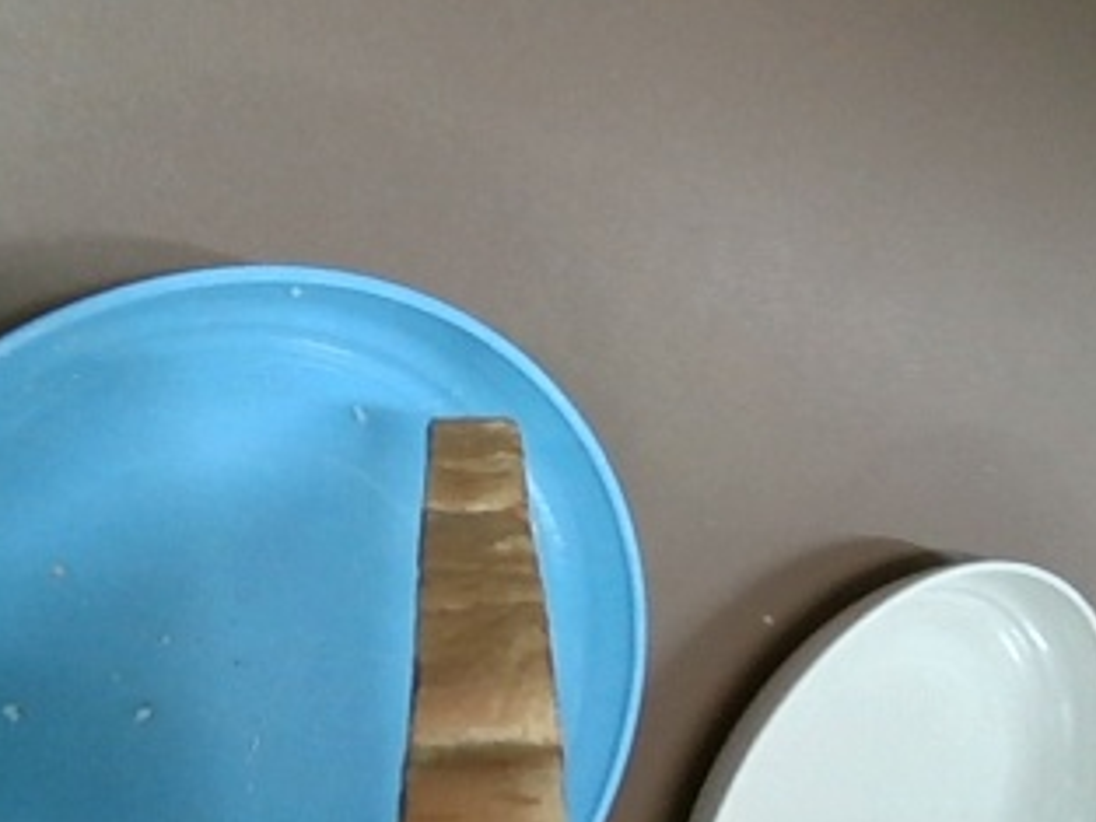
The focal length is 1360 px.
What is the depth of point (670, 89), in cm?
33.2
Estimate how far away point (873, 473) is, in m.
0.409
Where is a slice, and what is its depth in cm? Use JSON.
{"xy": [484, 711], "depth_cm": 14.1}
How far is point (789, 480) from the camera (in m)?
0.389
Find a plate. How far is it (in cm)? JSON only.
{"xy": [61, 750], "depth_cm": 27.4}
